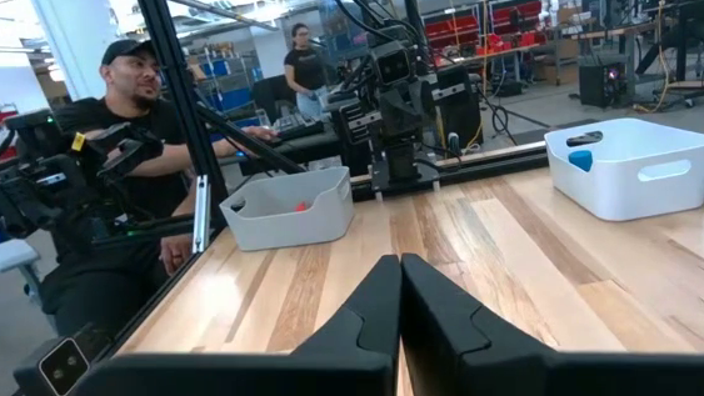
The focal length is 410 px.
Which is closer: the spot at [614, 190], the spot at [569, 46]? The spot at [614, 190] is closest.
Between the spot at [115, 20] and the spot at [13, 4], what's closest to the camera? Going with the spot at [115, 20].
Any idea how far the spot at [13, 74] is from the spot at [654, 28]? My estimate is 19.7 ft.
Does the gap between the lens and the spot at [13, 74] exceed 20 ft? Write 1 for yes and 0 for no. 0
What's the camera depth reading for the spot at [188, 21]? Approximately 13.3 ft.
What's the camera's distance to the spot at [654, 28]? About 11.8 ft.
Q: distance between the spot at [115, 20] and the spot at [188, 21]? That's roughly 3.1 ft.
